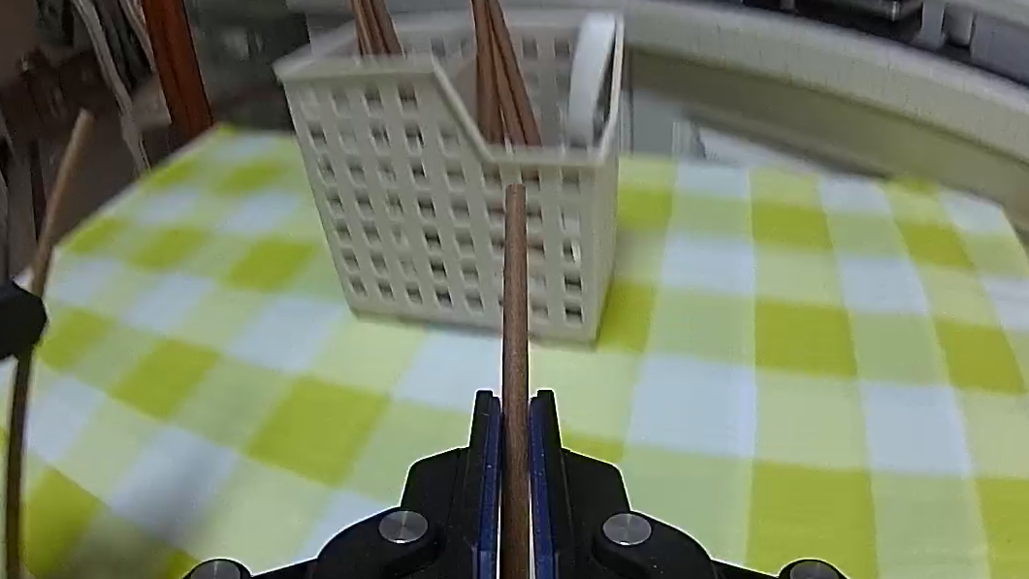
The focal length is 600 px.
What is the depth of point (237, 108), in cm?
122.9
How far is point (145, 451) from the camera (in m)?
0.26
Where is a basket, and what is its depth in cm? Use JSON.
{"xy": [409, 182], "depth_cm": 27.0}
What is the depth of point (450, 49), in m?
0.30
